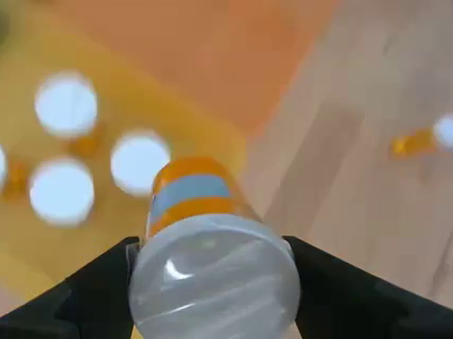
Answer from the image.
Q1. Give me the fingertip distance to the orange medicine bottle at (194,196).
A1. 2.1 cm

